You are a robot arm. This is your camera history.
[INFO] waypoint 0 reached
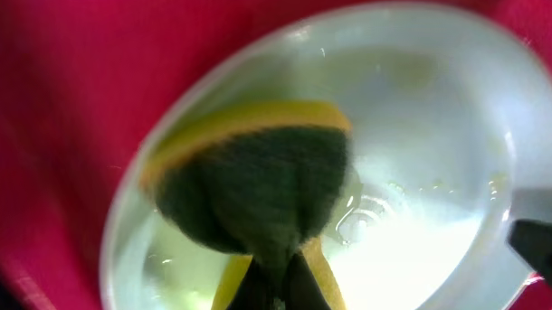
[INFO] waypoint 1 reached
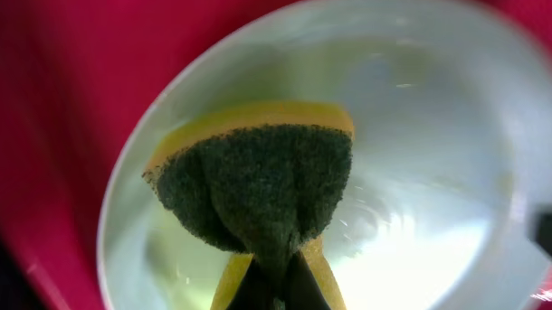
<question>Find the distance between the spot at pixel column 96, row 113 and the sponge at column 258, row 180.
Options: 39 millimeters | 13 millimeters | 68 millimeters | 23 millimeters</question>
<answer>68 millimeters</answer>
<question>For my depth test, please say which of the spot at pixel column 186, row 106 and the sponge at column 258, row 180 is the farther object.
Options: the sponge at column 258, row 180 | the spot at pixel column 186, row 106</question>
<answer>the spot at pixel column 186, row 106</answer>
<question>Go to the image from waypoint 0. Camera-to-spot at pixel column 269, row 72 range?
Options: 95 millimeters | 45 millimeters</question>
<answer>95 millimeters</answer>
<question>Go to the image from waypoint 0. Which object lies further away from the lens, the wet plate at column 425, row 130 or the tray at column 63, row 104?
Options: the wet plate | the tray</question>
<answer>the wet plate</answer>
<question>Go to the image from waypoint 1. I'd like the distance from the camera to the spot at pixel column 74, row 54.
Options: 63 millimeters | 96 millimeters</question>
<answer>96 millimeters</answer>
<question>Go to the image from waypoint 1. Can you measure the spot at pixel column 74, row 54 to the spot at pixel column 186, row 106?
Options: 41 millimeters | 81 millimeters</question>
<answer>41 millimeters</answer>
